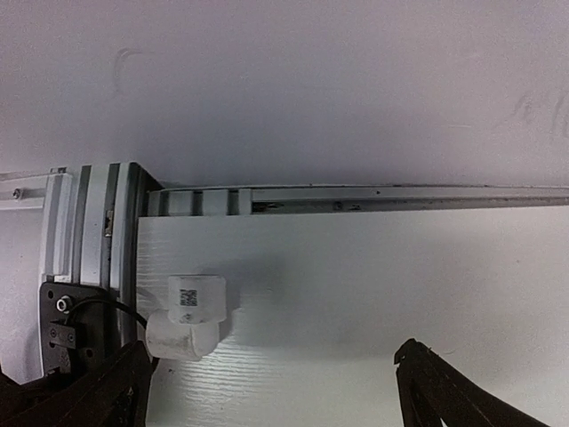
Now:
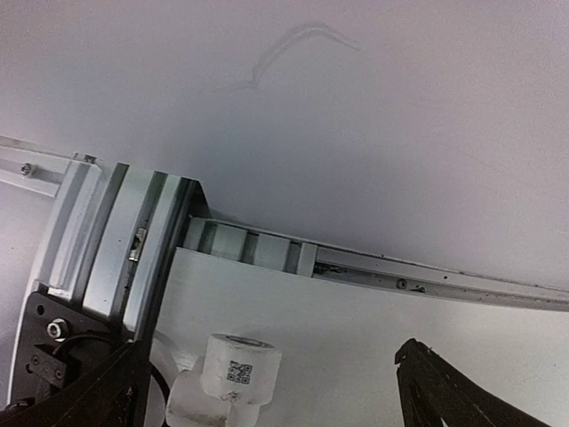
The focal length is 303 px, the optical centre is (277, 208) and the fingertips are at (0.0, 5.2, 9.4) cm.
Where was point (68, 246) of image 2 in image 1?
[60, 241]
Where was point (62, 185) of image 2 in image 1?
[46, 196]
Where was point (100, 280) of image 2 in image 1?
[88, 259]
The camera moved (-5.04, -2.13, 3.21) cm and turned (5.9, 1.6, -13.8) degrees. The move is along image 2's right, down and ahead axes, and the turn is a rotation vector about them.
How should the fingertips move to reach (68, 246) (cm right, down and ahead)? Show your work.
In image 1: (60, 241)
Lens distortion: too large to triangulate
Estimated depth: about 16.4 cm
Right of the camera: about -13.6 cm
Down from the camera: about 2.5 cm
Offset = (right, down, depth) - fingertips = (-13.6, 2.5, 16.4) - (0.0, 5.2, 9.4) = (-13.6, -2.7, 7.0) cm
Between the fingers? no
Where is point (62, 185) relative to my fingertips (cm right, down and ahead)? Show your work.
In image 1: (46, 196)
Lens distortion: too large to triangulate
Estimated depth: about 17.7 cm
Right of the camera: about -15.2 cm
Down from the camera: about -1.6 cm
Offset = (right, down, depth) - fingertips = (-15.2, -1.6, 17.7) - (0.0, 5.2, 9.4) = (-15.2, -6.8, 8.3) cm
Between the fingers? no
